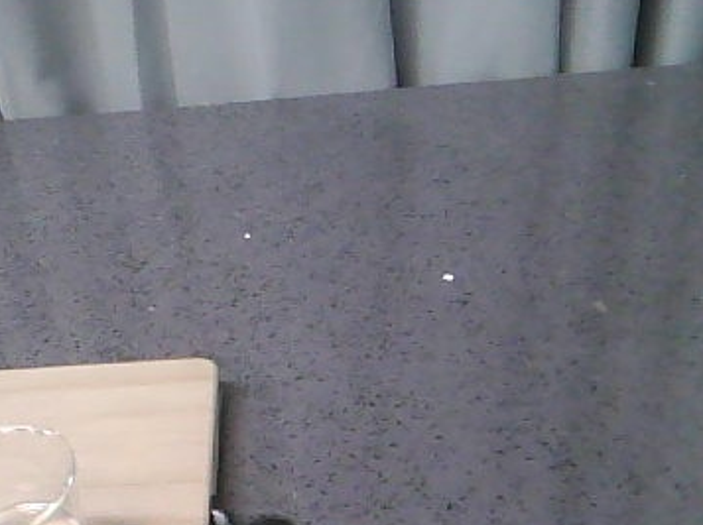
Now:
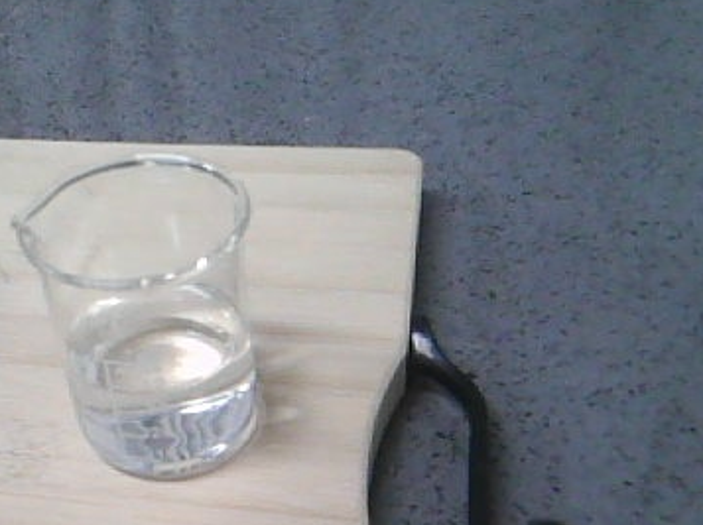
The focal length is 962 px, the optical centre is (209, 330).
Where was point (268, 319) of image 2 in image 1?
[106, 513]
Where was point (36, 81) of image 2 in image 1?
out of view
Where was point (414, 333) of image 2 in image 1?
[214, 511]
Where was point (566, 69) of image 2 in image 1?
[327, 266]
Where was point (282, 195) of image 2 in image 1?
[114, 407]
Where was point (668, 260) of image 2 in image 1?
[395, 425]
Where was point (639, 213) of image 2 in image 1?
[376, 388]
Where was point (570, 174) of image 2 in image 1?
[329, 358]
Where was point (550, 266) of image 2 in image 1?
[314, 439]
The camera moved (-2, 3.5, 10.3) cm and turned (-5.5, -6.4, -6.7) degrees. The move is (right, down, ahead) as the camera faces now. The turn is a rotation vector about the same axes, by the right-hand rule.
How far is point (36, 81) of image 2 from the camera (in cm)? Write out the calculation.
In image 1: out of view, so can't triangulate
Estimated depth ≈ 43.9 cm
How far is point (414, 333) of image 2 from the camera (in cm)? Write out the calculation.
In image 1: (214, 511)
Lens distortion: small
With the camera's turn undone = (214, 511) rotated by (5.5, 6.4, 6.7) degrees = (305, 423)
Disparity in x = 305 - 414 = -109 px
Pixels from centre = 305 - 209 = 96 px
Depth = (focal length × move right - pixels from centre × move ahead) / disparity = (962 × (-2) - 96 × 10.3) / (-109) = (-1924 - 988.8) / (-109) = -2912.8 / (-109) = 26.7 cm
